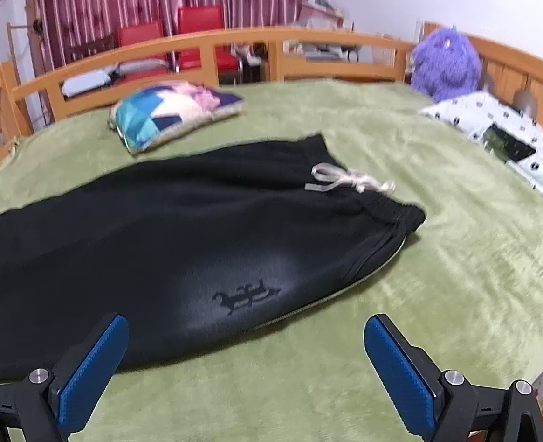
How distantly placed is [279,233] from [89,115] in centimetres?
98.4

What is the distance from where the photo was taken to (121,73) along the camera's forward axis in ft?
5.15

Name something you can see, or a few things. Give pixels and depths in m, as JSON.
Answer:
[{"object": "purple plush toy", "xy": [446, 63], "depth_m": 0.932}, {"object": "white drawstring", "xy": [348, 183], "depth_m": 0.451}, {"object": "patterned cushion", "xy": [171, 115], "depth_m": 0.654}, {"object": "small dark logo", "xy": [245, 295], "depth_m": 0.311}]

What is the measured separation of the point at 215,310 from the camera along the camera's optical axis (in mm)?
290

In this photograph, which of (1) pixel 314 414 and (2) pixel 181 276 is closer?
(1) pixel 314 414

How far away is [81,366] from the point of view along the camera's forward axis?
0.218ft

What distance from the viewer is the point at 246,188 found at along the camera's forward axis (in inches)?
18.51

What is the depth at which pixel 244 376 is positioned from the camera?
23.8 cm

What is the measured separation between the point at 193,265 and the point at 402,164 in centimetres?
48.1

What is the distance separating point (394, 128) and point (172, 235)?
702 millimetres

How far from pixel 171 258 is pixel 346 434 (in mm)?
276

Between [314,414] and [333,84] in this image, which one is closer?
[314,414]

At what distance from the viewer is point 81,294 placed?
289 millimetres

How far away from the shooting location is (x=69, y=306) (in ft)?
0.90

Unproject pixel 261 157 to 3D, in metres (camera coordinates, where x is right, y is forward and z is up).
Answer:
(-0.017, 0.513, 0.114)

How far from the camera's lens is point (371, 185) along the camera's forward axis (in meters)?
0.46

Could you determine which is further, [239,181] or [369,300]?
[239,181]

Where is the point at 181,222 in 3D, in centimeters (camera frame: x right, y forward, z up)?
(-12.0, 37.0, -0.1)
